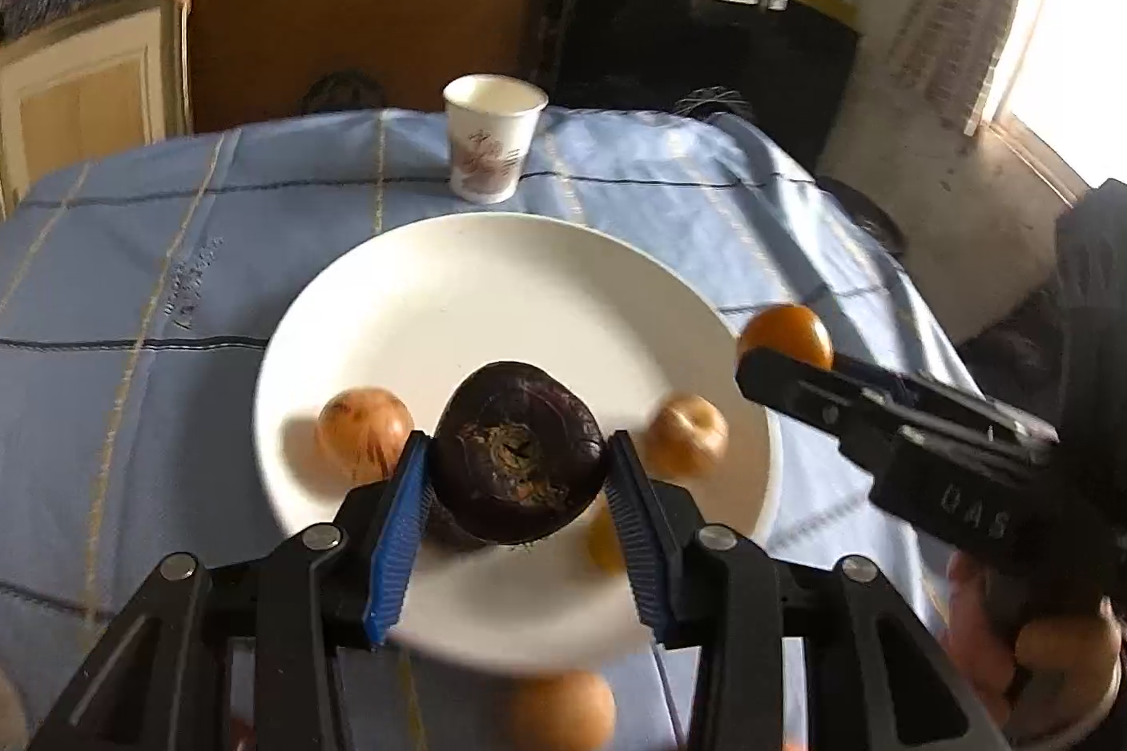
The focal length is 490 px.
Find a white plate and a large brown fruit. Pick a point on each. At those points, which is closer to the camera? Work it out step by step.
White plate: pixel (433, 299), depth ≈ 28.7 cm
Large brown fruit: pixel (517, 459), depth ≈ 11.0 cm
Comparison: 11.0 < 28.7
Closer: large brown fruit
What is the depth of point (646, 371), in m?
0.28
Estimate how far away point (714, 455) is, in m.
0.22
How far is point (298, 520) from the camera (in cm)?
16.8
